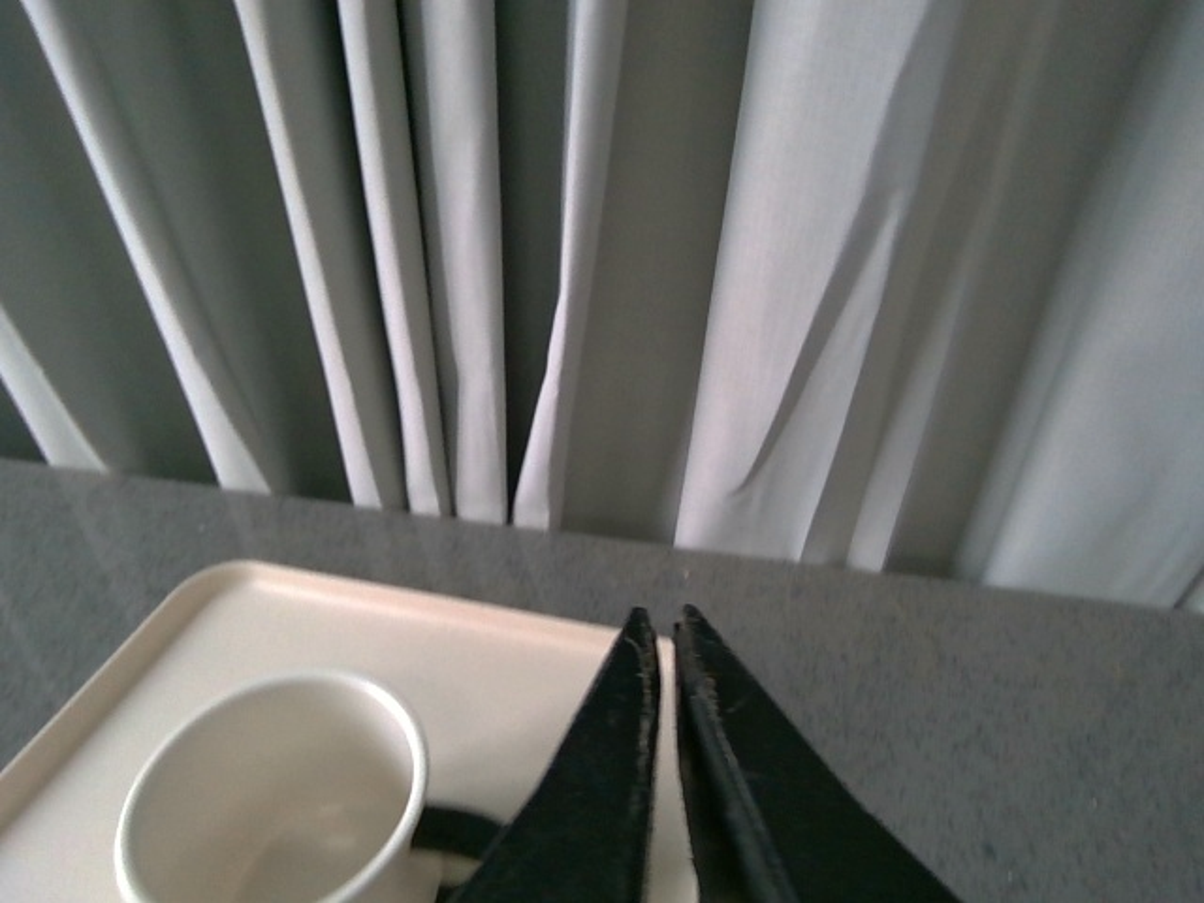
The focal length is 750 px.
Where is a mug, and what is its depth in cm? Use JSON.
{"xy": [341, 798], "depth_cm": 31.1}
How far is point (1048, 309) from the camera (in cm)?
36.4
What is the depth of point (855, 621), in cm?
42.0
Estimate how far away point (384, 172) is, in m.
0.35
